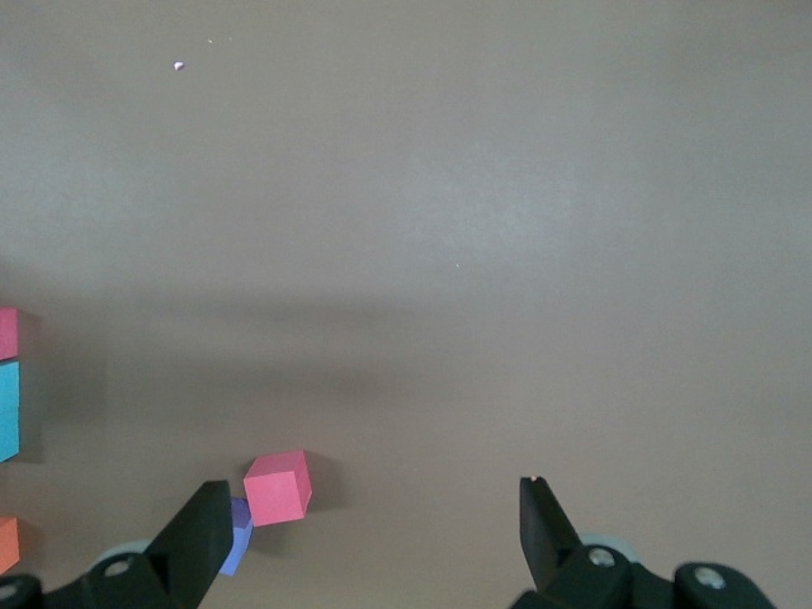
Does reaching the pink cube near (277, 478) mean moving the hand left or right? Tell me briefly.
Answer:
The pink cube near (277, 478) lies to the gripper's left.
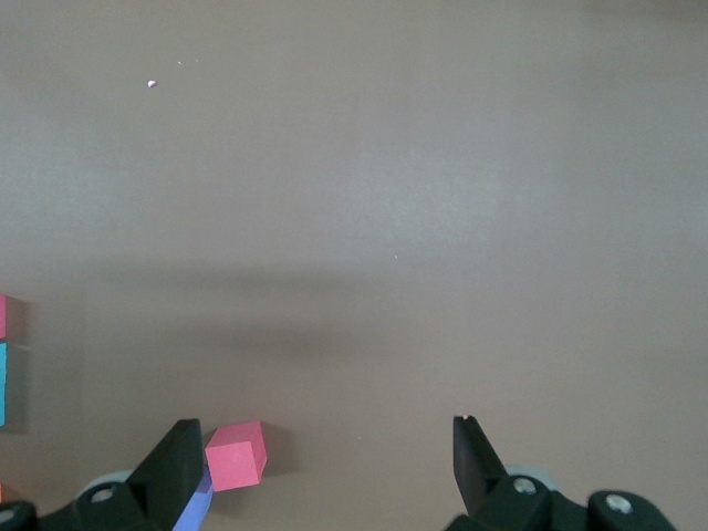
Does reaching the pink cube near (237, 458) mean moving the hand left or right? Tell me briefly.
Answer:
The pink cube near (237, 458) lies to the gripper's left.
